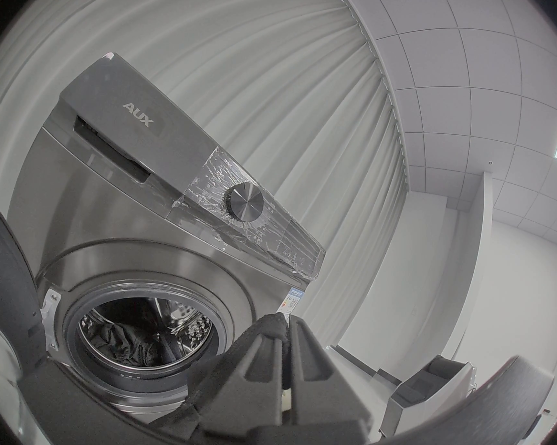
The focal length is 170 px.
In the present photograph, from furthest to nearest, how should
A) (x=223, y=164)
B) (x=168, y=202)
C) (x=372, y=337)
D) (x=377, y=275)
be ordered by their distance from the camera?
(x=377, y=275), (x=372, y=337), (x=223, y=164), (x=168, y=202)

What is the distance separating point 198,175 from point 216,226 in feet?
0.250

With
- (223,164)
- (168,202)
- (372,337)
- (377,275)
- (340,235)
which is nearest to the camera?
(168,202)

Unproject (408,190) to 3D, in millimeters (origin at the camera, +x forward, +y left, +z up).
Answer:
(2445, -2261, 580)

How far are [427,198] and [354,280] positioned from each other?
6.555ft

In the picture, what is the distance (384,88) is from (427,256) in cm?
221.5

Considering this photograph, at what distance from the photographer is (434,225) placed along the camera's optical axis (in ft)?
6.408

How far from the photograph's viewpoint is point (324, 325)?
1526 mm

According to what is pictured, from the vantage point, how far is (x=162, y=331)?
1.470ft

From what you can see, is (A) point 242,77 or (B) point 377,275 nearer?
(A) point 242,77

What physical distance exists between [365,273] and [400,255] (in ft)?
2.625

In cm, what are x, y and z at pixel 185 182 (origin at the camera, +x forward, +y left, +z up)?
(19.4, 11.8, 5.1)

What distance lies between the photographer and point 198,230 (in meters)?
0.224

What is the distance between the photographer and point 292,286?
1.274 feet

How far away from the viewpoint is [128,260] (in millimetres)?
176

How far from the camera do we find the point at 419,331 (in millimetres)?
1473

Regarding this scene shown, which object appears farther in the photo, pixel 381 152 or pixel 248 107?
pixel 381 152

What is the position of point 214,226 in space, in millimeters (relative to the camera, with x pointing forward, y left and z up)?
(235, 92, -5)

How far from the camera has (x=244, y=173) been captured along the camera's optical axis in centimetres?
25.7

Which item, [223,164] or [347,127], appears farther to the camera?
[347,127]

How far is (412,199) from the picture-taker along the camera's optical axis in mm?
2350

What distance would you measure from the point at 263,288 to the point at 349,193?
109.4 cm

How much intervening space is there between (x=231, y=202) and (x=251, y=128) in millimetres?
644
